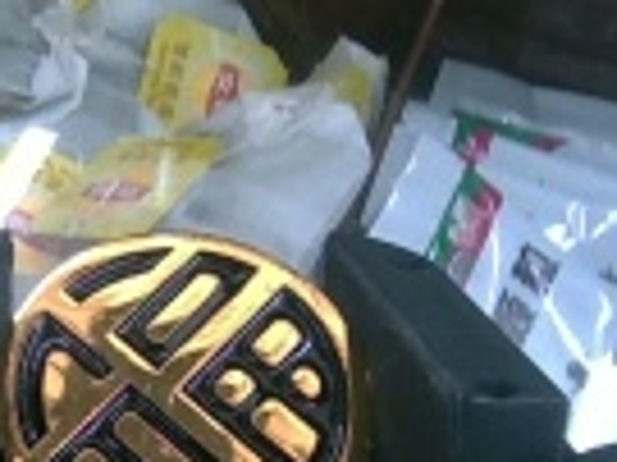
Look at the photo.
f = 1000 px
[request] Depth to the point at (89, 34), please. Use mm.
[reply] I'd say 207 millimeters.
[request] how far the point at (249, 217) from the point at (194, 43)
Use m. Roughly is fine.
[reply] roughly 0.07 meters
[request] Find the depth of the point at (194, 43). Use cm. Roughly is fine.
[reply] Estimated at 22 centimeters.
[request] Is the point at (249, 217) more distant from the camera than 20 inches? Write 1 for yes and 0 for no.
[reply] 0
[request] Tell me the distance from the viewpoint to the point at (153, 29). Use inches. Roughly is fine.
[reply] Roughly 8 inches from the viewpoint.
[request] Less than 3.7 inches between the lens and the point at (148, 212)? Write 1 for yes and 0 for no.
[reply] 0
